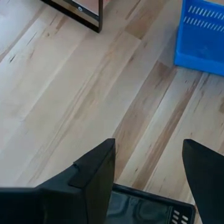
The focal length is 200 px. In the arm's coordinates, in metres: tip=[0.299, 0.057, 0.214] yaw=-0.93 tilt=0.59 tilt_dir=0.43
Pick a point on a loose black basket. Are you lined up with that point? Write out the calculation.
Loose black basket: at (145, 208)
Spot straight below the gripper: (122, 157)
Offset right in the picture ≈ 0.036 m
Offset up in the picture ≈ -0.078 m
Picture right, in the arm's axes = (cos(yaw), sin(yaw)) = (cos(-0.93), sin(-0.93)) = (0.598, -0.802)
Picture up, in the arm's axes = (-sin(yaw), cos(yaw)) = (0.802, 0.598)
Move = offset right * picture right + offset up * picture up = 0.036 * (0.598, -0.802) + (-0.078) * (0.802, 0.598) = (-0.041, -0.076) m
Target = tip + move = (0.299, 0.057) + (-0.041, -0.076) = (0.258, -0.019) m
Length of the move = sqrt((-0.041)^2 + (-0.076)^2) = 0.086 m
Lined up (within 0.02 m)? 0.086 >= 0.02, so no
